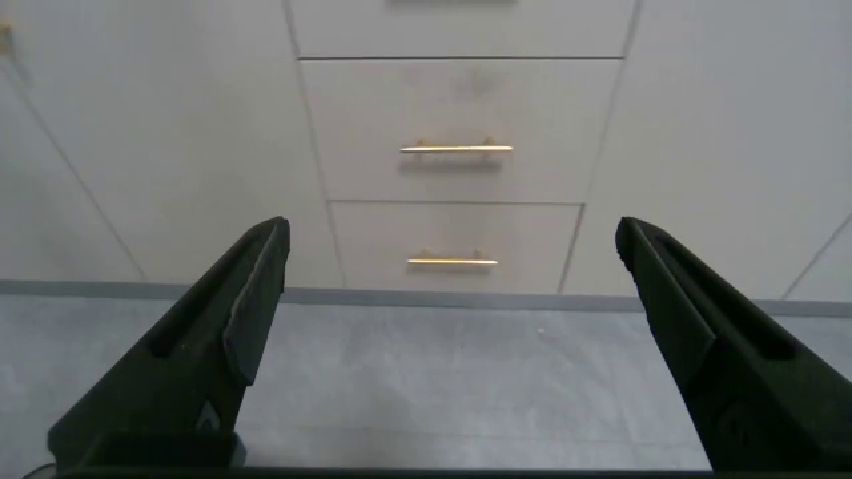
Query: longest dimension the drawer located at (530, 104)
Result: 37.9 centimetres
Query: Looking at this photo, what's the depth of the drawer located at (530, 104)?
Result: 54.4 centimetres
